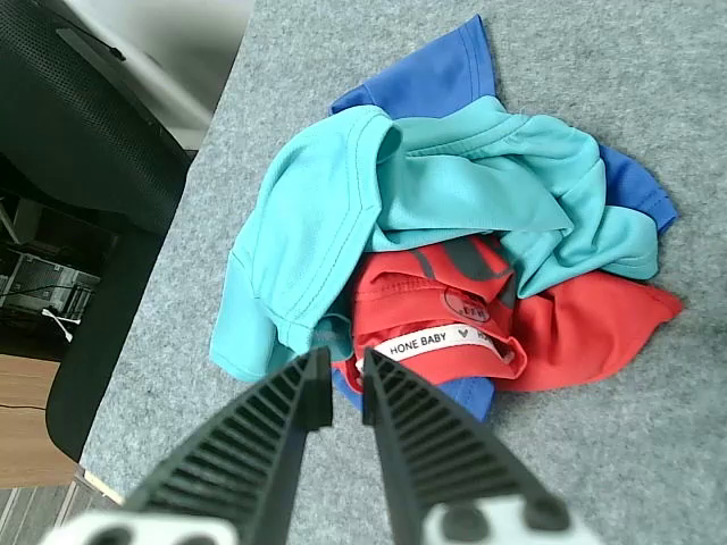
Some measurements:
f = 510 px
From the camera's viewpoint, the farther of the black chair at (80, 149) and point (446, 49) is the black chair at (80, 149).
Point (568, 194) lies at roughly 0.28 meters from the camera.
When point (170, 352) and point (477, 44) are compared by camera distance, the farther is point (170, 352).
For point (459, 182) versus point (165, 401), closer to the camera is point (459, 182).
